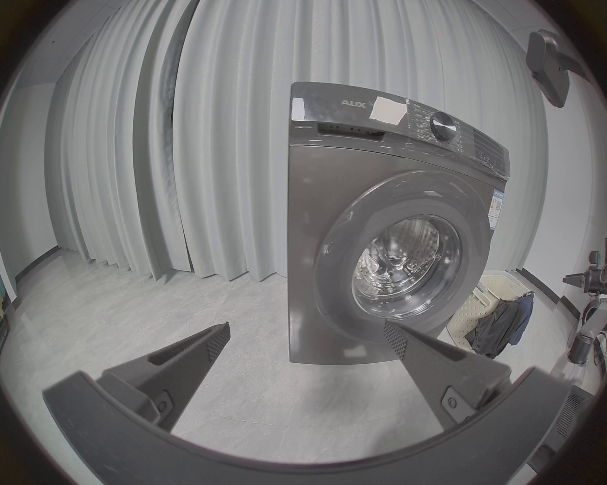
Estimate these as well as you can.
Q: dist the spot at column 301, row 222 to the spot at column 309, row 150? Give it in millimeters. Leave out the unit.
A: 135
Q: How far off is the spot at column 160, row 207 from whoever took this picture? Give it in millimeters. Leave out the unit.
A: 803
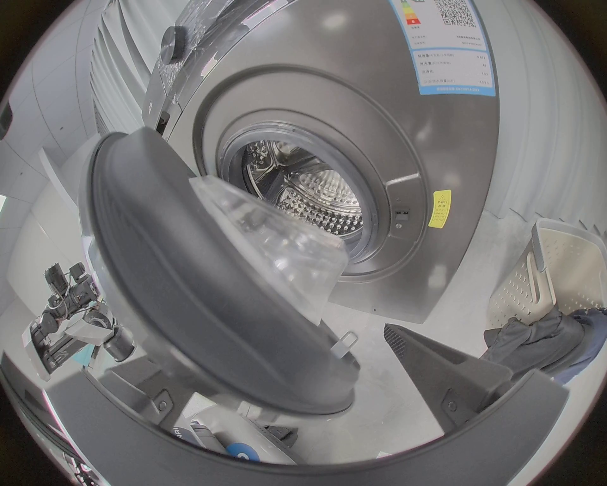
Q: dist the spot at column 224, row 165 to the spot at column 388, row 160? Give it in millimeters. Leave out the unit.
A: 263
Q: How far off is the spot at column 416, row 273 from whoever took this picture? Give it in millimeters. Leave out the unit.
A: 253
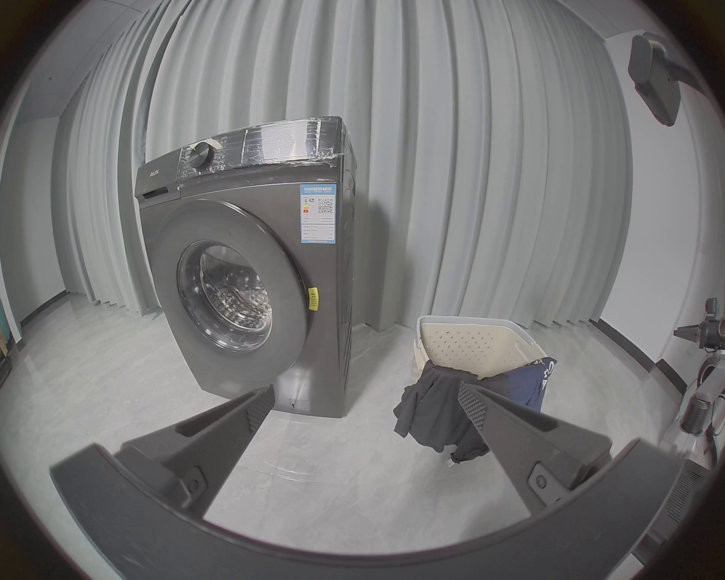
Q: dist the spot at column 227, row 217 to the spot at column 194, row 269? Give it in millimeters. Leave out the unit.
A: 259
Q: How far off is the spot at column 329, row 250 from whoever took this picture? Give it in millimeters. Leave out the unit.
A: 374
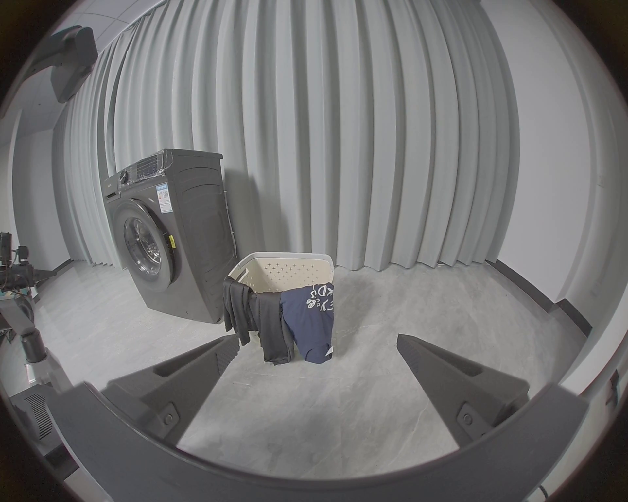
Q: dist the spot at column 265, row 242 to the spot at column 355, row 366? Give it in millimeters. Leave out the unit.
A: 896
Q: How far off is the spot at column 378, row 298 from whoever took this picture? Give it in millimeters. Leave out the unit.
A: 953
